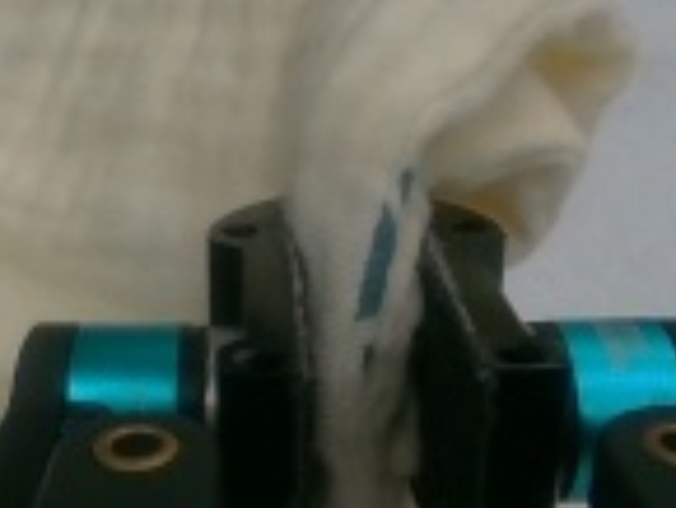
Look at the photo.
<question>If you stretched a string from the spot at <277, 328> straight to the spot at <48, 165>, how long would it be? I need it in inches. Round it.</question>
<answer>approximately 3 inches</answer>
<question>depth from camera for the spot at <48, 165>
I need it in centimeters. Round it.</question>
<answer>approximately 15 centimeters</answer>
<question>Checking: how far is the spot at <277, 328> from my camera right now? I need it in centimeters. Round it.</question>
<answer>approximately 8 centimeters</answer>
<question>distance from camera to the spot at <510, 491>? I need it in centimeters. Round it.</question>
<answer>approximately 8 centimeters</answer>
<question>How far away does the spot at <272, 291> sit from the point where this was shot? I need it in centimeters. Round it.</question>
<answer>approximately 9 centimeters</answer>
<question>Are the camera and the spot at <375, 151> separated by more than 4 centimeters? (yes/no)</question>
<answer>yes</answer>
